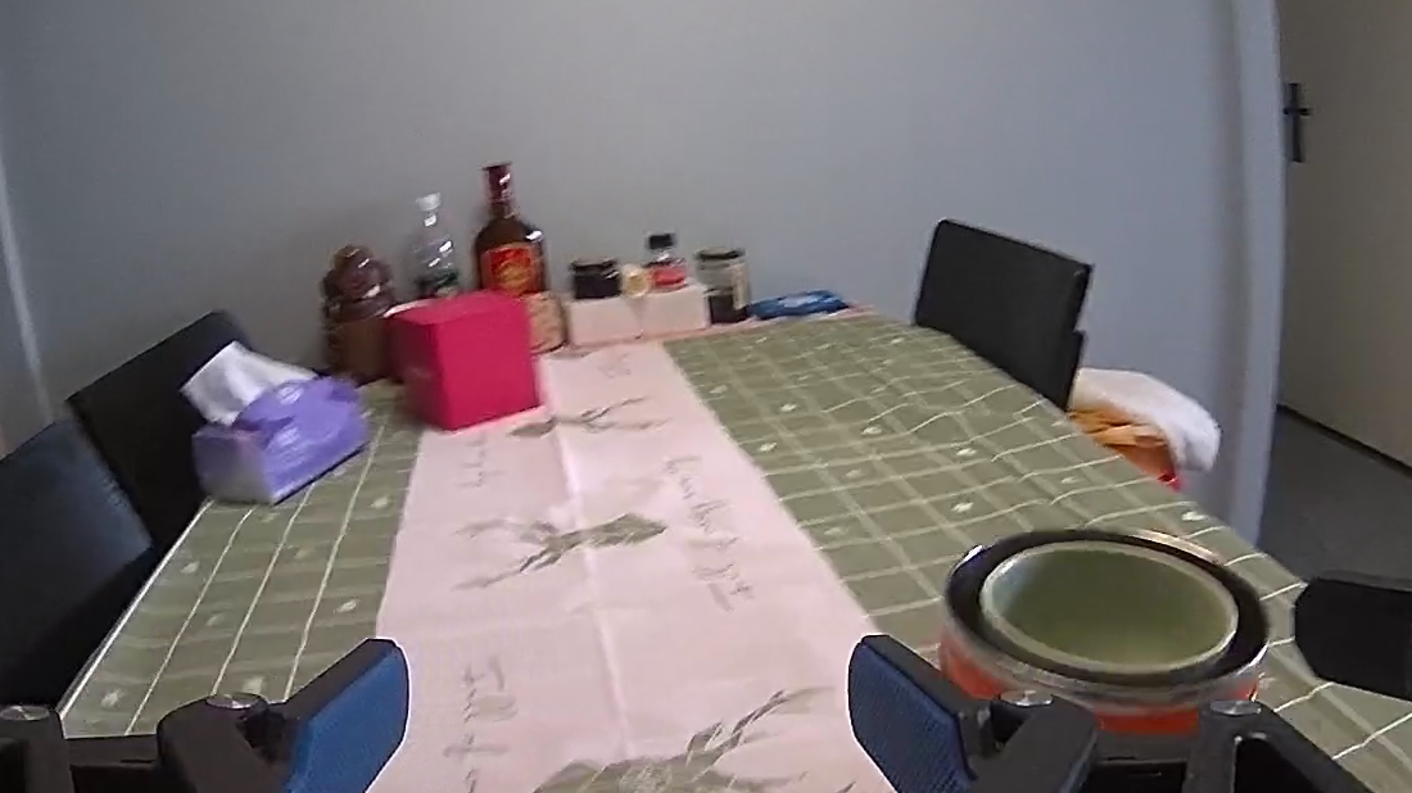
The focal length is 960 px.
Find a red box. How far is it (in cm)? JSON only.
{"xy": [462, 354], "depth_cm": 97.5}
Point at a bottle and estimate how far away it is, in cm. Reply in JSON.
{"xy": [511, 244], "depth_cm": 126.6}
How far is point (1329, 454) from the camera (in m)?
2.280
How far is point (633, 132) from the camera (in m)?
1.305
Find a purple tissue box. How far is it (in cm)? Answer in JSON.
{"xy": [298, 430], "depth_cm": 86.3}
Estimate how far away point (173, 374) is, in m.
0.985
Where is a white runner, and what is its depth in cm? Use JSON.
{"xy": [625, 638], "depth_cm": 56.2}
